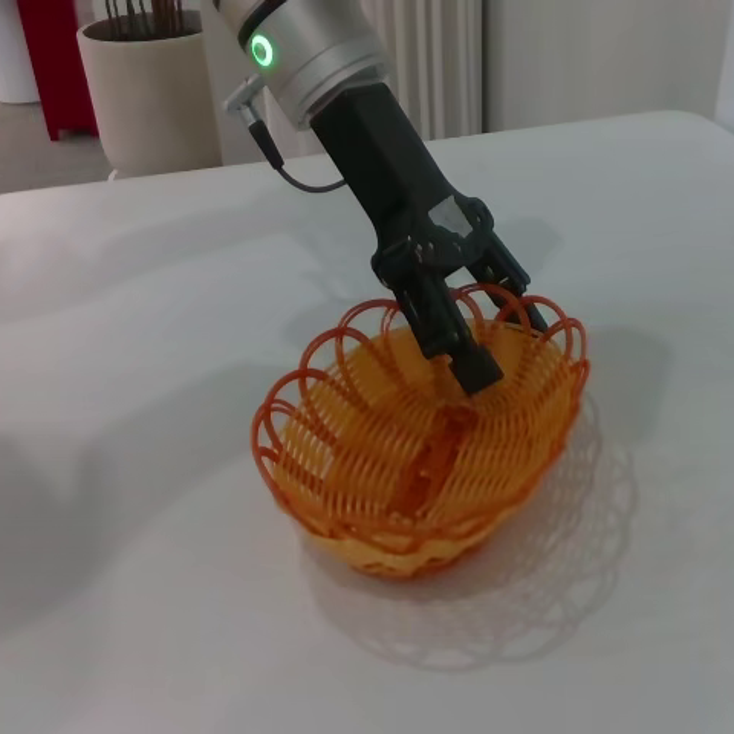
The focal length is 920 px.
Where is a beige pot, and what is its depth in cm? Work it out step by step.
Pixel: (149, 84)
Endpoints: (94, 103), (209, 85)
Apparent size = √((209 - 94)² + (103 - 85)²) = 116 px
Physical size ≈ 26.9 cm
Distance from the camera = focal length × physical size / apparent size = 920 × 26.9 / 116 = 213.3 cm
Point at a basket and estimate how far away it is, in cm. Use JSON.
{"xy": [401, 470], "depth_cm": 39.9}
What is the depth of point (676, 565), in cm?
34.9
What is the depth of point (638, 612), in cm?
33.0
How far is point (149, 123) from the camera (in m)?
2.15
